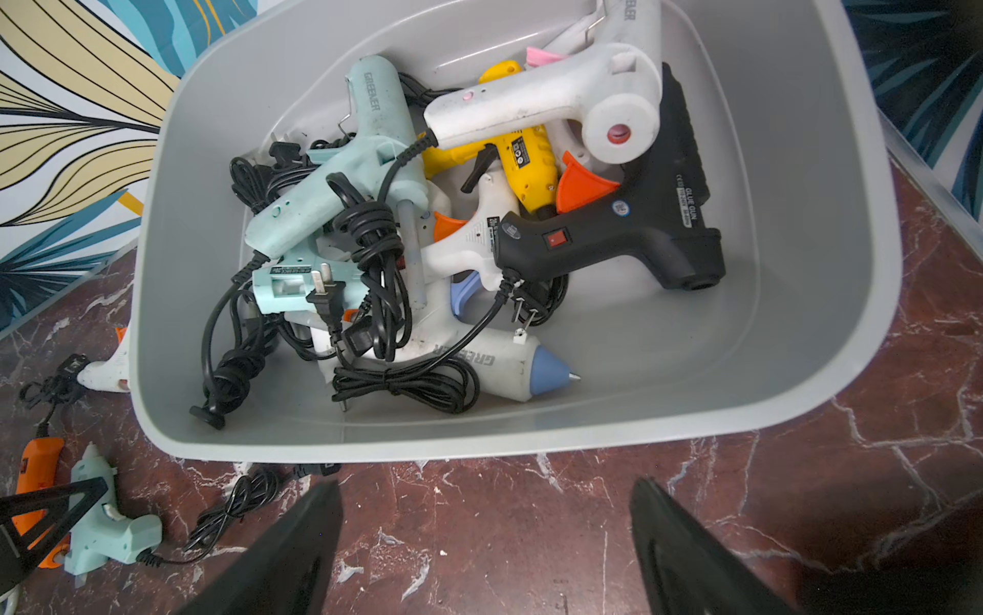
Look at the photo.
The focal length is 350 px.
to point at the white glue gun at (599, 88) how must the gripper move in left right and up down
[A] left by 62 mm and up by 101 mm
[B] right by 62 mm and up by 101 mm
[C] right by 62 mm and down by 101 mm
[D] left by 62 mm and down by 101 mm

[B] right by 62 mm and up by 101 mm

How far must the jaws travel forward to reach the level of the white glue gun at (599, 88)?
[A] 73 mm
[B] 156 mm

[B] 156 mm

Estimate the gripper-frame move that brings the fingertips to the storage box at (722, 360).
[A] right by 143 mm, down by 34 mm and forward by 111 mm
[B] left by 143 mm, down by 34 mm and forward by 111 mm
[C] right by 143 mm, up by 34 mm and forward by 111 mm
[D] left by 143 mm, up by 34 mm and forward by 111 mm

[A] right by 143 mm, down by 34 mm and forward by 111 mm

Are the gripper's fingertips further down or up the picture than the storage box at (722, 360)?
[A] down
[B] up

[A] down

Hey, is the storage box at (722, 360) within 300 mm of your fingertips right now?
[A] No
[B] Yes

[B] Yes

